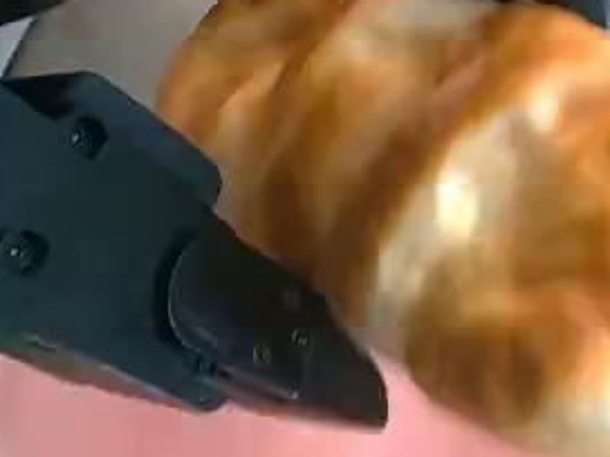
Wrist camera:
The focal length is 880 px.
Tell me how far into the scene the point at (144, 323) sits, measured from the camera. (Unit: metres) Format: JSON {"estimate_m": 0.090}
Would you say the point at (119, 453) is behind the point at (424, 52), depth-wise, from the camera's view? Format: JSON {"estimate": true}
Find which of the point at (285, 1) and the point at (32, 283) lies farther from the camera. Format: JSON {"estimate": "point at (285, 1)"}
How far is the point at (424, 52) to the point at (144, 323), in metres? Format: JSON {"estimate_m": 0.055}
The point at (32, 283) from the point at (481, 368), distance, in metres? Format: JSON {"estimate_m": 0.054}
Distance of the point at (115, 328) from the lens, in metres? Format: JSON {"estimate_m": 0.088}
